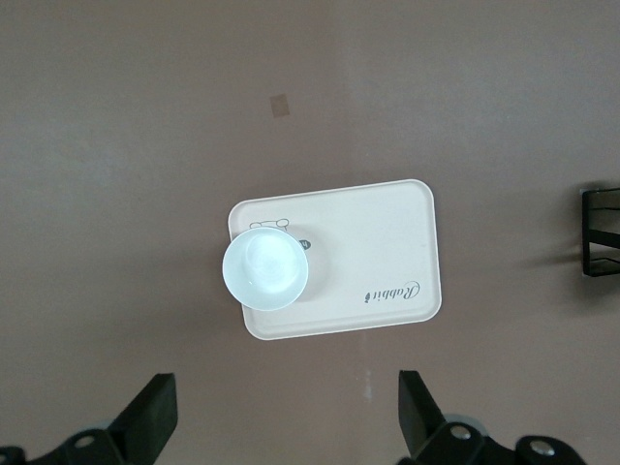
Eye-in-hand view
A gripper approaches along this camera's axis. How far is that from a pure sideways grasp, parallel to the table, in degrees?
82 deg
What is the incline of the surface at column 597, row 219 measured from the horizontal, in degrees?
0 deg
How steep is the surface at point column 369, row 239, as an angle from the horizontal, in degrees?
0 deg
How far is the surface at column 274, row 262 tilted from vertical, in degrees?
84 deg
